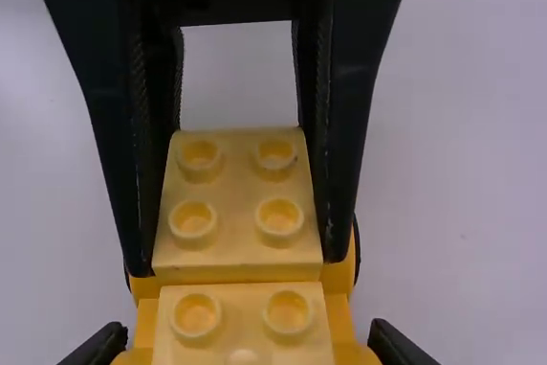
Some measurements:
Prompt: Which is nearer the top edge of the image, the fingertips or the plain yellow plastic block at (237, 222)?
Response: The plain yellow plastic block at (237, 222) is nearer the top of the image than the fingertips.

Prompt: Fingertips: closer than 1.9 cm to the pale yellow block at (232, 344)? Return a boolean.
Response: False

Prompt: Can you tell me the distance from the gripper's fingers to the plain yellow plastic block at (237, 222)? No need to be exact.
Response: Estimated at 0.04 m.

